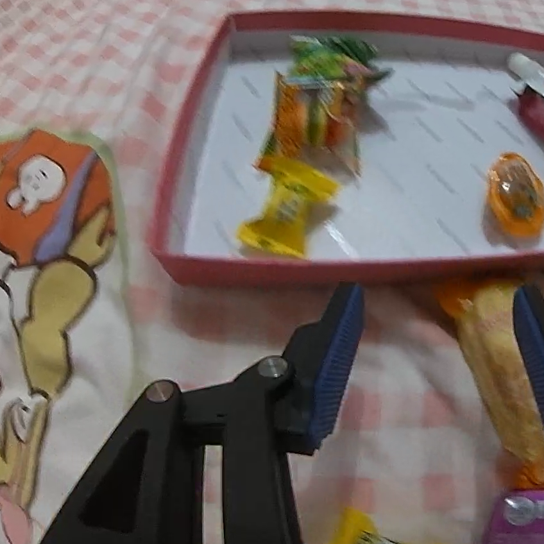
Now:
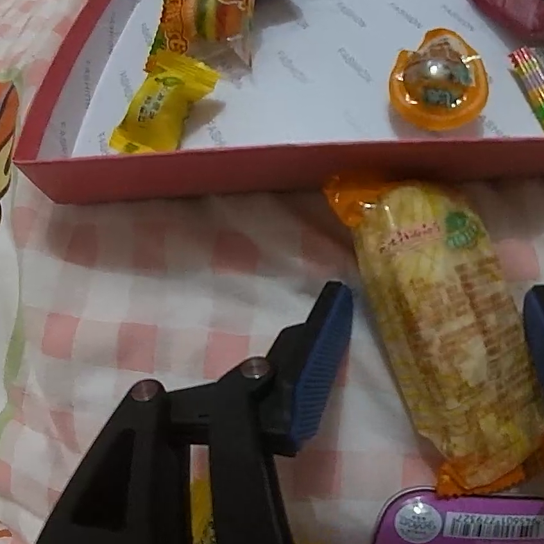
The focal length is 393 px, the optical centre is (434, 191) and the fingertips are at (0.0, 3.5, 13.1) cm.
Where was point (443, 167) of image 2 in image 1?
[518, 268]
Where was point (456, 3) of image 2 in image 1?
[507, 118]
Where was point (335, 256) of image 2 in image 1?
[442, 335]
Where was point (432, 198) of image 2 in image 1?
[508, 292]
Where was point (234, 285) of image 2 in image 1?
[362, 356]
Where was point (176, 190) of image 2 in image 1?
[313, 283]
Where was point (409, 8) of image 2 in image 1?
[472, 124]
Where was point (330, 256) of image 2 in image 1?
[438, 335]
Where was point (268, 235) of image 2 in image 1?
[389, 317]
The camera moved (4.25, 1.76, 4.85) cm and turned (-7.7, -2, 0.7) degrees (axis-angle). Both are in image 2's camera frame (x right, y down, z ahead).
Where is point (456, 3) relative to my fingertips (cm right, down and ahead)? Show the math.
Same point in image 1: (507, 118)
Lens distortion: large, but it has little effect on this depth
With the camera's turn undone = (507, 118) rotated by (7.7, 2, -0.7) degrees = (523, 60)
Parallax in x = 523 - 456 = 67 px
Pixels from centre = 523 - 434 = 89 px
Depth = (focal length * move right - pixels from centre * move ahead) / parallax = (393 * 4.25 - 89 * 4.85) / 67 = (1670.25 - 431.65) / 67 = 1238.6 / 67 = 18.5 cm
Right of the camera: about 1.1 cm
Down from the camera: about -9.6 cm
From the fingertips = (right, down, depth) - fingertips = (1.1, -9.6, 18.5) - (0.0, 3.5, 13.1) = (1.1, -13.1, 5.4) cm
Between the fingers? no
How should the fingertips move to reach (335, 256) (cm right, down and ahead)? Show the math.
Same point in image 1: (442, 335)
Lens distortion: small
With the camera's turn undone = (442, 335) rotated by (7.7, 2, -0.7) degrees = (457, 278)
Parallax in x = 457 - 335 = 122 px
Pixels from centre = 457 - 434 = 23 px
Depth = (focal length * move right - pixels from centre * move ahead) / parallax = (393 * 4.25 - 23 * 4.85) / 122 = (1670.25 - 111.55) / 122 = 1558.7 / 122 = 12.8 cm
Right of the camera = (x - centre x) * depth / focal length = (335 - 434) * 12.8 / 393 = -3.2 cm
Down from the camera = (y - centre y) * depth / focal length = (256 - 191) * 12.8 / 393 = 2.1 cm
From the fingertips = (right, down, depth) - fingertips = (-3.2, 2.1, 12.8) - (0.0, 3.5, 13.1) = (-3.2, -1.4, -0.3) cm
Between the fingers? maybe
